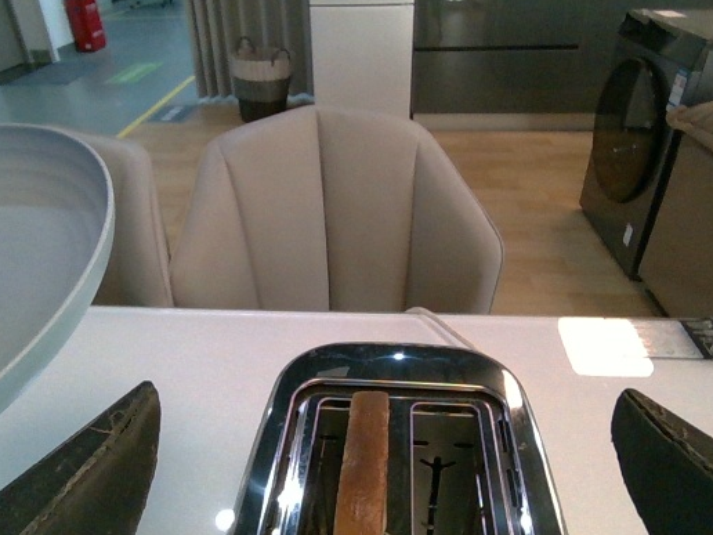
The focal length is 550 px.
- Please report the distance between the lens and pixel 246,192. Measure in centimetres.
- 82.6 centimetres.
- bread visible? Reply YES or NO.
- YES.
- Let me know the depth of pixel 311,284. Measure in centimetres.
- 89.7 centimetres.
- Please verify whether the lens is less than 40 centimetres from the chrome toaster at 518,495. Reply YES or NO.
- YES.
